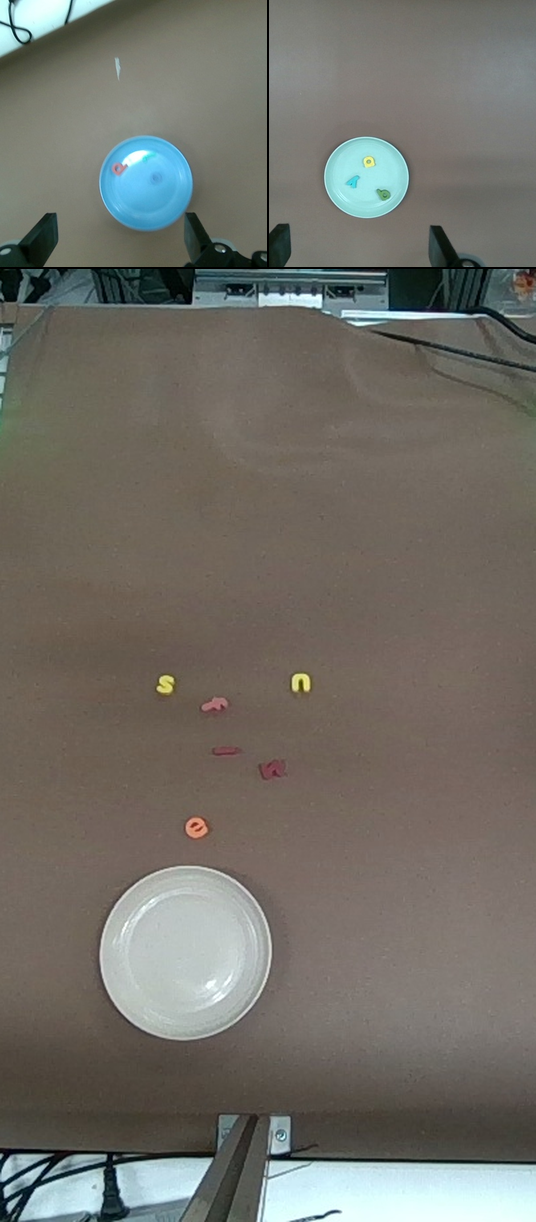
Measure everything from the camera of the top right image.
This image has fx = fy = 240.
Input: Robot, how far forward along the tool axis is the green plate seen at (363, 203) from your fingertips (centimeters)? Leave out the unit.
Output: 40.8
